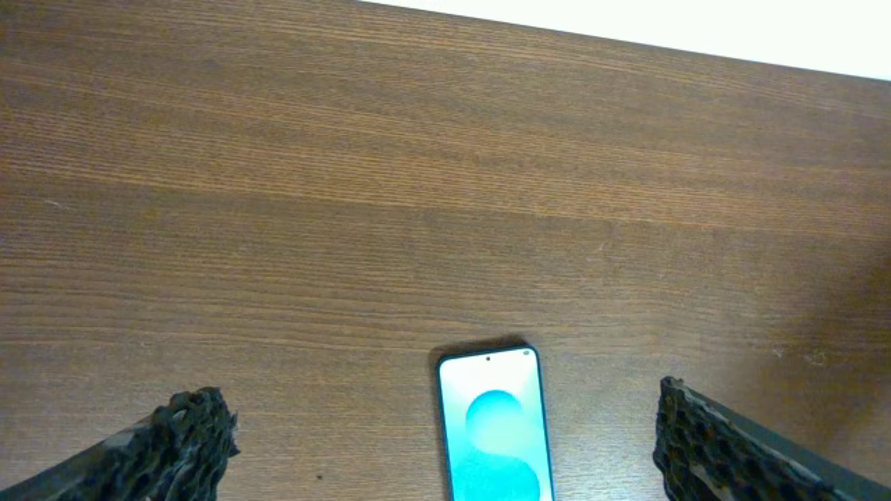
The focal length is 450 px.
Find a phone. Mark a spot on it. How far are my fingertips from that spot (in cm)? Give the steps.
Where the fingertips would meet: at (442, 411), depth: about 9.5 cm
Phone: at (490, 380), depth: about 32.7 cm
Ahead = object depth - fingertip depth = 32.7 - 9.5 = 23.2 cm
Right of the fingertips: about 3.3 cm
Down from the fingertips: about 6.0 cm
Distance = sqrt(ahead^2 + right^2 + down^2) = sqrt(23.2^2 + 3.3^2 + 6.0^2) = 24.2 cm
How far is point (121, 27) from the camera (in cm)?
30.3
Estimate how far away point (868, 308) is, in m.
0.399
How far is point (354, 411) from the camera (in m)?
0.316
